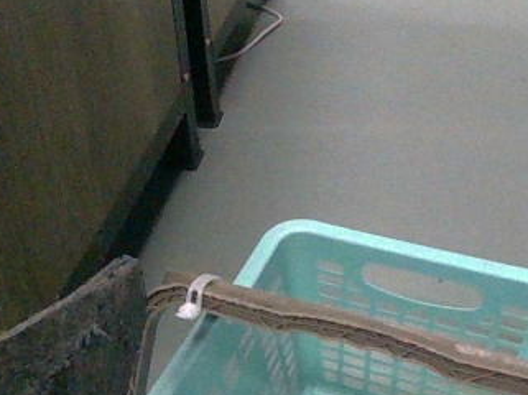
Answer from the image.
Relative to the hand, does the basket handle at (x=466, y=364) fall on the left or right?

right

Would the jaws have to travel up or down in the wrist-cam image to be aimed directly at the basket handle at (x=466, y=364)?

down

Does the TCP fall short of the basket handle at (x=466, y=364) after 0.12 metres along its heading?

yes

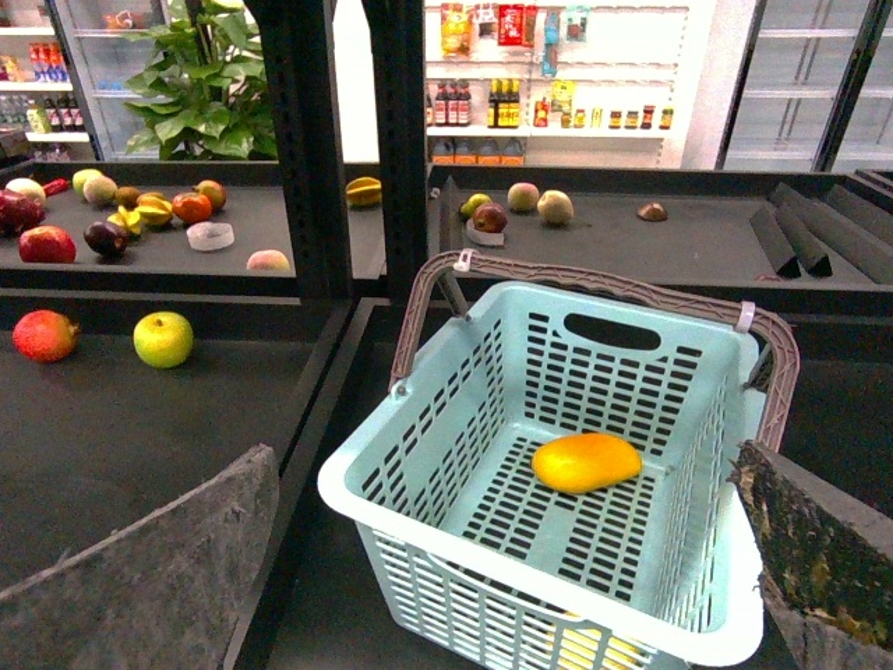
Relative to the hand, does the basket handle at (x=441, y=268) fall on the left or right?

left

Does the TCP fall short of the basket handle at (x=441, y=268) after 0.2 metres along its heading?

yes

